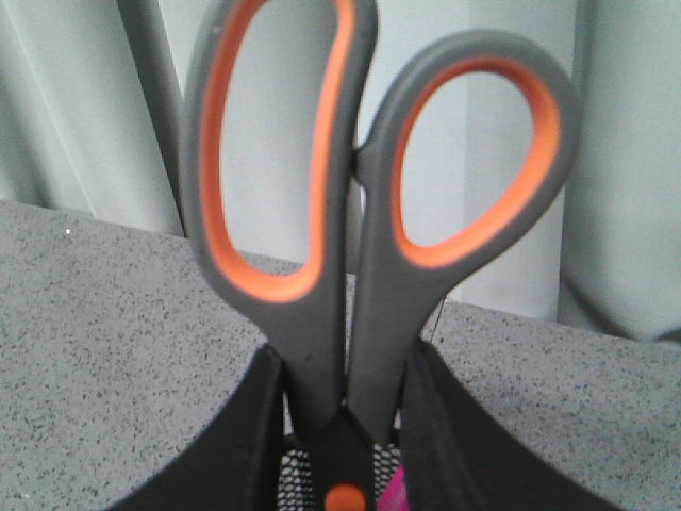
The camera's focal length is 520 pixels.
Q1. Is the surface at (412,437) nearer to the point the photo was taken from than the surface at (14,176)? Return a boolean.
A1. true

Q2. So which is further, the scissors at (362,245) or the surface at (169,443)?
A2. surface at (169,443)

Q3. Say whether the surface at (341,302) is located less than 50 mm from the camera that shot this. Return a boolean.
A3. false

